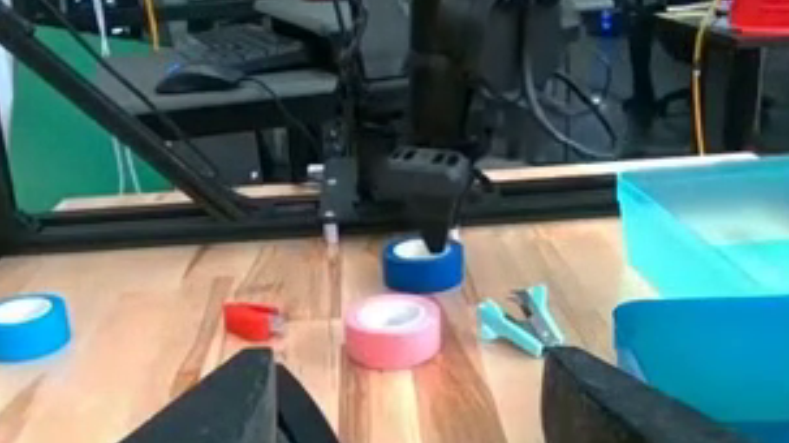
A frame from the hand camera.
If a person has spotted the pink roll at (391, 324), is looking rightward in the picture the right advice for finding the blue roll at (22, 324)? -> no
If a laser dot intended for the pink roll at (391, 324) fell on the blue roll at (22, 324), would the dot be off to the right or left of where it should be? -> left
